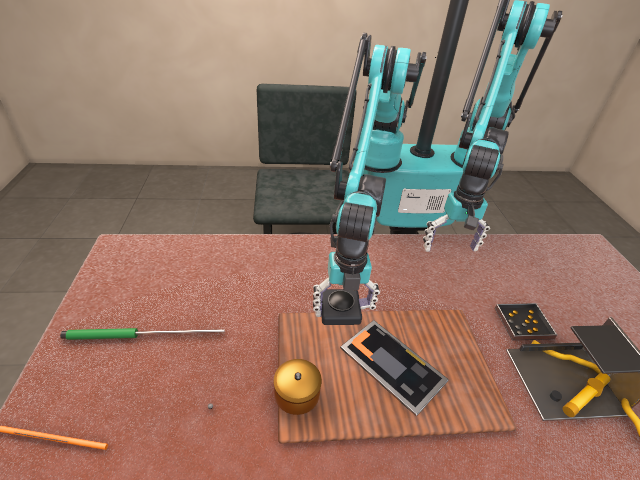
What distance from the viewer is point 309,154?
7.278ft

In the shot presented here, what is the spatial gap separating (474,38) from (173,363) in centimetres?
288.9

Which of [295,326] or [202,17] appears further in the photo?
[202,17]

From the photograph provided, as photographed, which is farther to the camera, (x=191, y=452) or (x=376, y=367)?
(x=376, y=367)

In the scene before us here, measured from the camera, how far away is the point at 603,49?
2886 millimetres

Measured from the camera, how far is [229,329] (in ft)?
3.540

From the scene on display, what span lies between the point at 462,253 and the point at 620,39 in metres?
2.690

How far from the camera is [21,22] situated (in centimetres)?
249.3

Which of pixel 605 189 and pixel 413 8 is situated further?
pixel 605 189

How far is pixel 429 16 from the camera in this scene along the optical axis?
104.54 inches

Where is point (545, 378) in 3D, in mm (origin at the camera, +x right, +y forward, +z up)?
(584, 1012, -359)

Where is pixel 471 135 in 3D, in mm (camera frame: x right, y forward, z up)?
(363, 936, 250)

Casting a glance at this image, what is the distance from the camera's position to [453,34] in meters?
1.159

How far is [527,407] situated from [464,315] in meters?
0.285

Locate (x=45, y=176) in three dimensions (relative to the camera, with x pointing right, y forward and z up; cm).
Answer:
(-207.9, 295.7, 48.1)

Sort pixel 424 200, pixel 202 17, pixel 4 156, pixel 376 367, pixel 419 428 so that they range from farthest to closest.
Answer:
pixel 4 156
pixel 202 17
pixel 424 200
pixel 376 367
pixel 419 428

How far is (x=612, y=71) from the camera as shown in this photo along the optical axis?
9.832ft

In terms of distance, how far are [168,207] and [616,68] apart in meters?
3.512

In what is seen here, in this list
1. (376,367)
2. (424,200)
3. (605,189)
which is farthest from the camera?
(605,189)

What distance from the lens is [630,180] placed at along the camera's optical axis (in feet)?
9.634

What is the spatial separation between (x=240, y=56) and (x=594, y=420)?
2.755 m

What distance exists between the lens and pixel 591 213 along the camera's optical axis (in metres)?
3.030

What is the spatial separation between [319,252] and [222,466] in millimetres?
718
